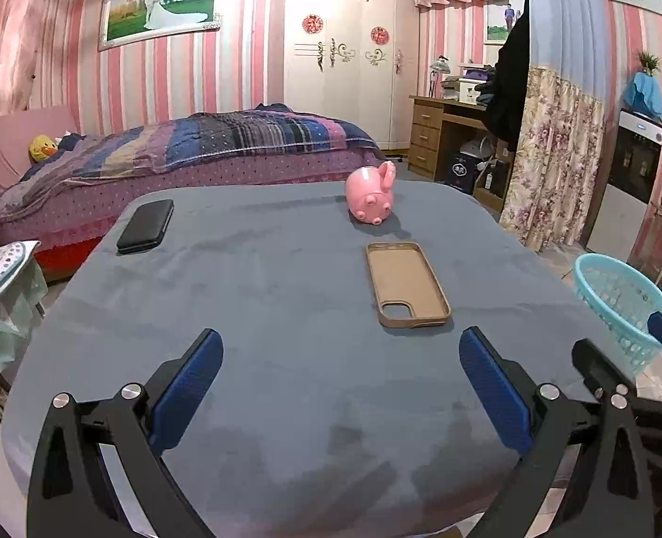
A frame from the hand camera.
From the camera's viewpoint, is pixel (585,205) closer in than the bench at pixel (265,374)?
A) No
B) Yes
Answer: A
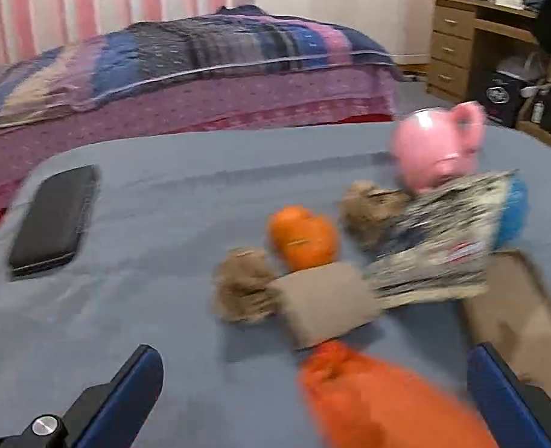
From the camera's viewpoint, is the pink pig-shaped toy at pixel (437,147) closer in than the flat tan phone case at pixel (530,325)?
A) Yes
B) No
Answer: B
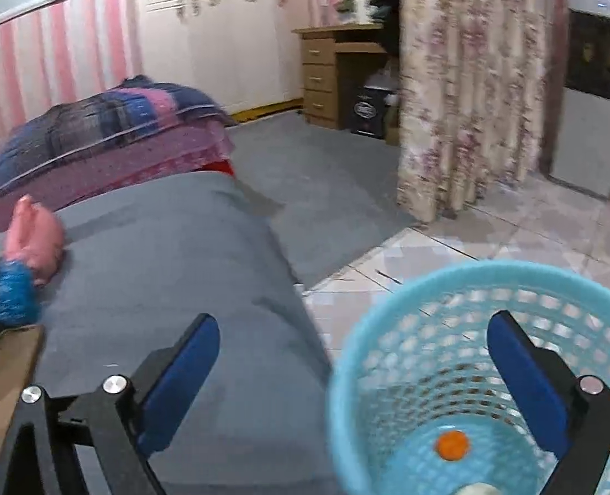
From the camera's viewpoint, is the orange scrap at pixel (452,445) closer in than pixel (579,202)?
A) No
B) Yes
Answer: B
